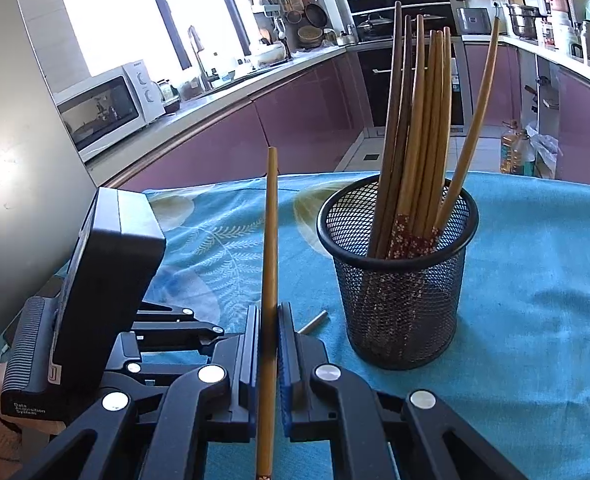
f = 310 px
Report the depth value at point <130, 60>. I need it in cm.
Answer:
126.1
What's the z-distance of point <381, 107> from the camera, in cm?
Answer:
219.6
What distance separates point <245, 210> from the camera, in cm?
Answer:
37.2
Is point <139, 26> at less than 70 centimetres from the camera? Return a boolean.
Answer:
False
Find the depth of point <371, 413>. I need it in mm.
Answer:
63
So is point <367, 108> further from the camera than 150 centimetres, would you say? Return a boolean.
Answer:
True
